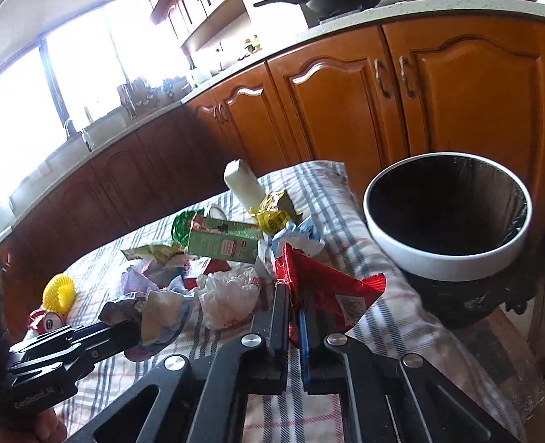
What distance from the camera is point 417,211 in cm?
32.2

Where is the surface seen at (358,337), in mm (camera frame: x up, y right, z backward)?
(-88, 64, -166)

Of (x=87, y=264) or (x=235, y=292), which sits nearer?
(x=235, y=292)

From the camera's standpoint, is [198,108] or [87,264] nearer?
[87,264]

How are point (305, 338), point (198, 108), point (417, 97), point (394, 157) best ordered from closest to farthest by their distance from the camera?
point (305, 338) < point (417, 97) < point (394, 157) < point (198, 108)

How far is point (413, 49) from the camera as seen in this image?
16.35 inches

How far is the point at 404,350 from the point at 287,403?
0.299 ft

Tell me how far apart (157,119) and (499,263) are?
1683mm

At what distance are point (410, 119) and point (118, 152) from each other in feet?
4.940

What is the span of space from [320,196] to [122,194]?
1.432m

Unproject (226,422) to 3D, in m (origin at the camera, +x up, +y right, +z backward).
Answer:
(-0.048, -0.012, -0.045)

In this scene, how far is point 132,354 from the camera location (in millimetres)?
147

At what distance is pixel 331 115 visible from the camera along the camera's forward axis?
740 mm

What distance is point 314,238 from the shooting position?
23.6 centimetres

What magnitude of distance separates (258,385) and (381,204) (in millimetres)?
272

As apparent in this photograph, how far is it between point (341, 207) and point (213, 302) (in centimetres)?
18.4

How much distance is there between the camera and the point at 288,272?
12.6 centimetres

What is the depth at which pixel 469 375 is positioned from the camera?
0.341 feet

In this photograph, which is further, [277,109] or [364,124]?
[277,109]

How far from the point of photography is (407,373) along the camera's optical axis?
5.7 centimetres

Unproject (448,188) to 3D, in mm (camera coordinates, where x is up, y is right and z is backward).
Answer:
(51, 255, -294)

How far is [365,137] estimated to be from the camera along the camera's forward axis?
69.6 centimetres

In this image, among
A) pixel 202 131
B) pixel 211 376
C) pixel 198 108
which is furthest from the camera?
pixel 202 131
